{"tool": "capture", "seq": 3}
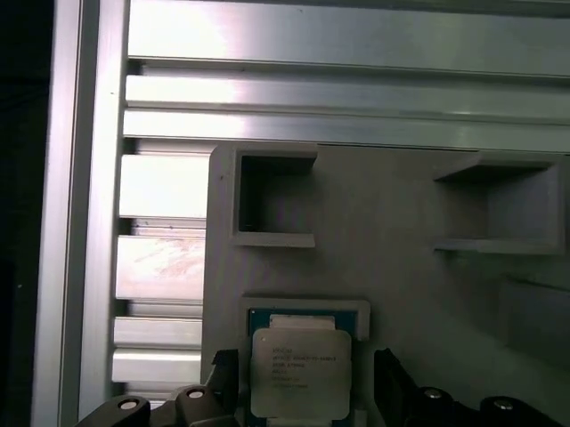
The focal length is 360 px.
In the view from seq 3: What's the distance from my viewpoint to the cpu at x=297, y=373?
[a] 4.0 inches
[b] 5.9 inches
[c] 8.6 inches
b

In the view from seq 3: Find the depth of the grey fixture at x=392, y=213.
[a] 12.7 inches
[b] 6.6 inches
b

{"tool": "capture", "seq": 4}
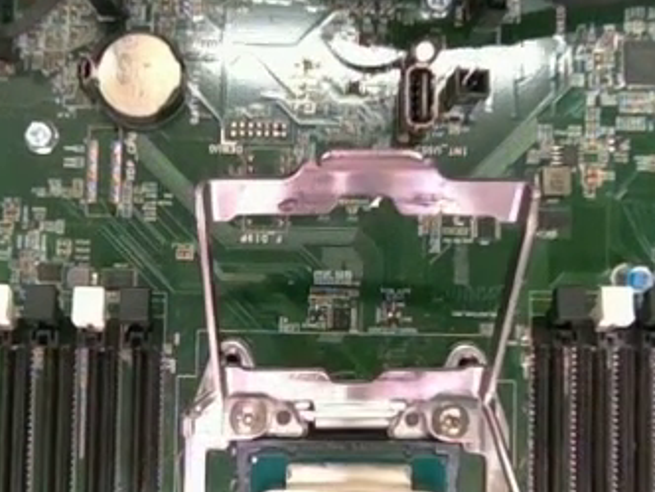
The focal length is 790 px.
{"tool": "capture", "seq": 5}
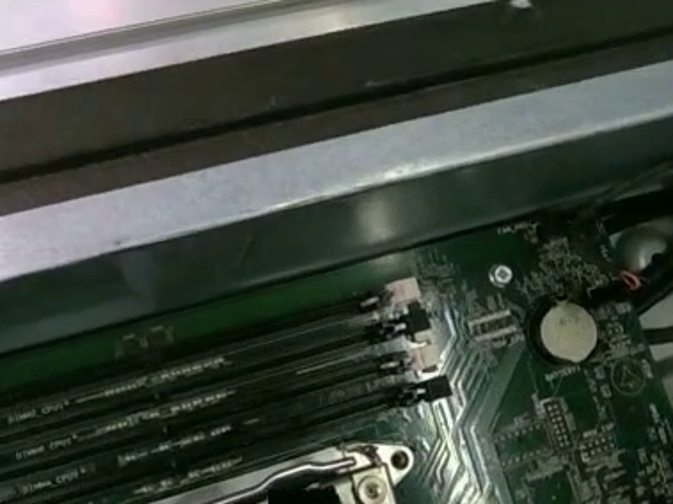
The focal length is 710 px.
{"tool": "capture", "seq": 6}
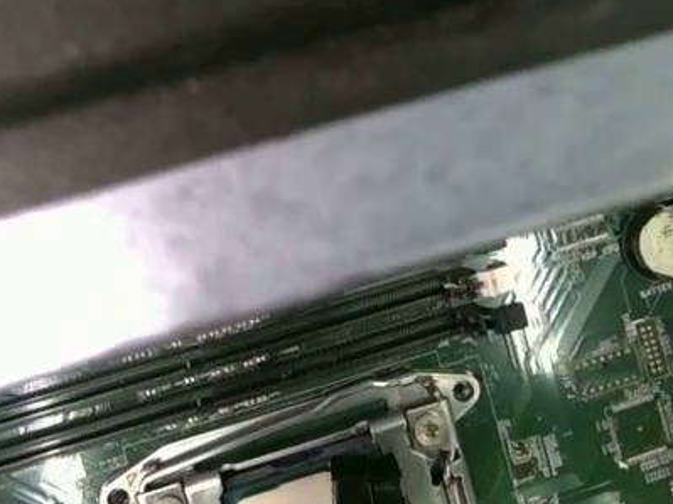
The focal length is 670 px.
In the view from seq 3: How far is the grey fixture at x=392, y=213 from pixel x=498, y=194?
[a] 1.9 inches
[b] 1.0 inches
a

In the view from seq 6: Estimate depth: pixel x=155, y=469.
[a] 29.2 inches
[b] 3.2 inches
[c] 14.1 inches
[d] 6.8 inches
d

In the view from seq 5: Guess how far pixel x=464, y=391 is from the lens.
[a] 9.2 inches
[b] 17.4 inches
a

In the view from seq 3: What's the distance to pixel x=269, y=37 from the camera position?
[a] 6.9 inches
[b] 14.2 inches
a

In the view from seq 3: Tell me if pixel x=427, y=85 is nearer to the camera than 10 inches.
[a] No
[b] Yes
b

